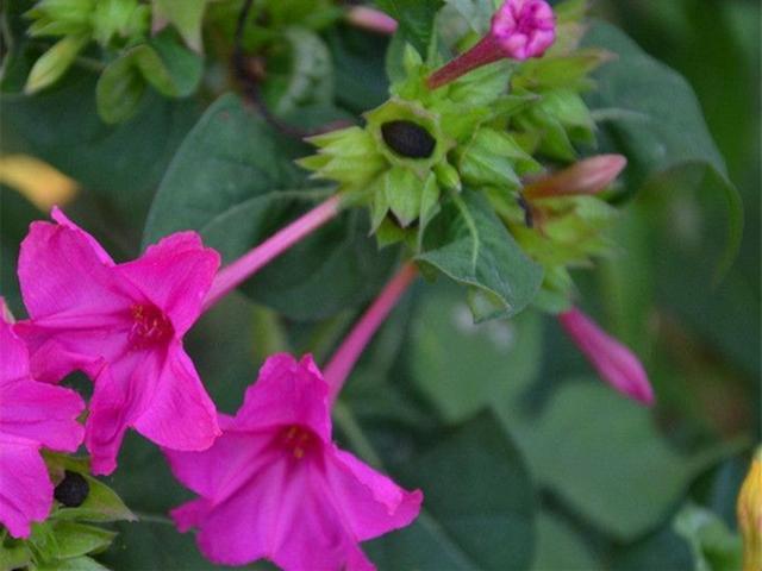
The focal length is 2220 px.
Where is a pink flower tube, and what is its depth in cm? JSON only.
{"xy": [119, 332], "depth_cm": 27.8}
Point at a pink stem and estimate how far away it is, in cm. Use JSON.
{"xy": [366, 330], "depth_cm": 31.4}
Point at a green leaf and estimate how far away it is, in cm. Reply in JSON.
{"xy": [659, 125], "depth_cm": 32.5}
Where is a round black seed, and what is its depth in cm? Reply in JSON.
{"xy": [408, 139], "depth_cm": 28.6}
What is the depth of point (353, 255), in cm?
31.8
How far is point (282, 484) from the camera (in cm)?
29.2
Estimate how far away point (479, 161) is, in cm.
28.6
